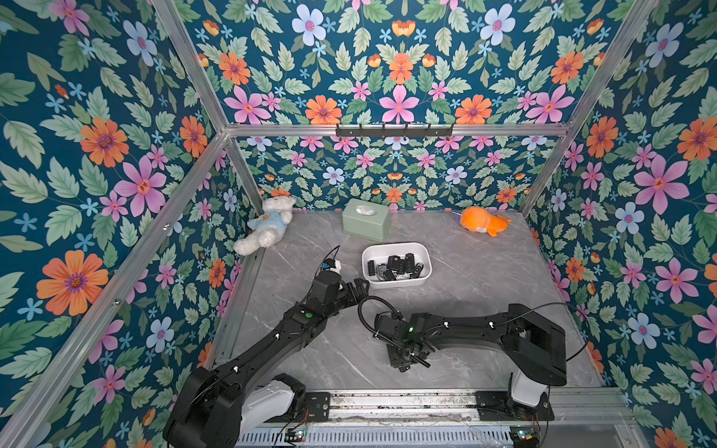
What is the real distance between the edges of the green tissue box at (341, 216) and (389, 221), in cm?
19.4
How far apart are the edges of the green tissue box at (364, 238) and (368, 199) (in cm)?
15.7
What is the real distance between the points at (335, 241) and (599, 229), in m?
0.909
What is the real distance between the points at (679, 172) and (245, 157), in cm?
128.3
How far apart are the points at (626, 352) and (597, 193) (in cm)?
47.0
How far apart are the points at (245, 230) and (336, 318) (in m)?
0.556
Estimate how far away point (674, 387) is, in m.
0.639
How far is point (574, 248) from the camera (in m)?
0.957
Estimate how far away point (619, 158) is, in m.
0.779
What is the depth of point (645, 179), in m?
0.703
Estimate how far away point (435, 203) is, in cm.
122.7
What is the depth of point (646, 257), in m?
0.705
